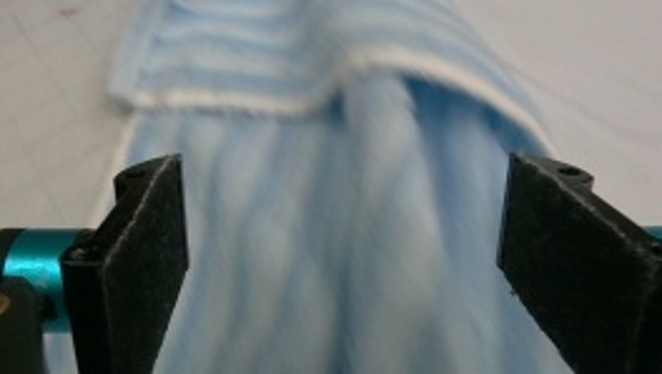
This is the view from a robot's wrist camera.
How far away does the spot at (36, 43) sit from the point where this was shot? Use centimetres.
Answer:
25.1 cm.
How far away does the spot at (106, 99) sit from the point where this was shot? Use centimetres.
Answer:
22.5 cm.
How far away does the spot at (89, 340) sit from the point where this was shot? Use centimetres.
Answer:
6.7 cm.
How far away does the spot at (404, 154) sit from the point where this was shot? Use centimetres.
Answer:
19.7 cm.
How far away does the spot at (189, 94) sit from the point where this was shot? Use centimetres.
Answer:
22.3 cm.
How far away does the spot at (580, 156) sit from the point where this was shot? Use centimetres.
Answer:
19.4 cm.
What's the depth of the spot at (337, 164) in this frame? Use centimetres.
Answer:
19.6 cm.
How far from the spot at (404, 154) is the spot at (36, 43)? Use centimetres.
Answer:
18.7 cm.
